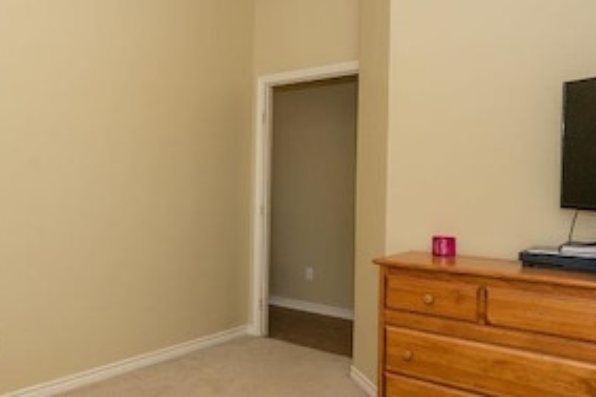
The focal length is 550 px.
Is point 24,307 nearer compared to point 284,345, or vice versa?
point 24,307

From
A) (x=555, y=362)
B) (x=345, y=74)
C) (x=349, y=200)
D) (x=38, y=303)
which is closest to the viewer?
(x=555, y=362)

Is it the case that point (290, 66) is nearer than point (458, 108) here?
No

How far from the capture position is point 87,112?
10.2 feet

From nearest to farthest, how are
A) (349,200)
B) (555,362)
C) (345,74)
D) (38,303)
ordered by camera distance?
(555,362) < (38,303) < (345,74) < (349,200)

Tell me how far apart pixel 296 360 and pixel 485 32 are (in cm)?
237

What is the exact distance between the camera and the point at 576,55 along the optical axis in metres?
2.83

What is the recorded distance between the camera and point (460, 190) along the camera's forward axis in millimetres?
3102

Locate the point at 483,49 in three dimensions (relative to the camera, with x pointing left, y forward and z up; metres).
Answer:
(-0.85, 3.03, 0.74)

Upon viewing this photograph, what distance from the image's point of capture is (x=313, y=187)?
5716mm

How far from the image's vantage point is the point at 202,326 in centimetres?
405

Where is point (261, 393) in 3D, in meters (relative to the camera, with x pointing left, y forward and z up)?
(0.25, 3.31, -1.15)

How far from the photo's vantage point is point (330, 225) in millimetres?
5609

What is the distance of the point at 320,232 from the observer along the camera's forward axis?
18.6ft

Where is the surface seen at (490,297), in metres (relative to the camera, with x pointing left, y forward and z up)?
(-0.72, 2.50, -0.40)

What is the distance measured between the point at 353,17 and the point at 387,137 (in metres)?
1.09

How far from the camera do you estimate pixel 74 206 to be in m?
3.05

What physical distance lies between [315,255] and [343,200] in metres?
0.61

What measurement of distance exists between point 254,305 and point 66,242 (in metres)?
1.88

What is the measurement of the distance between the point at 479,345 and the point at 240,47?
279 cm

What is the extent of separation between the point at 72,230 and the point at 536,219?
238cm

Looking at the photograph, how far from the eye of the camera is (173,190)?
3.74m
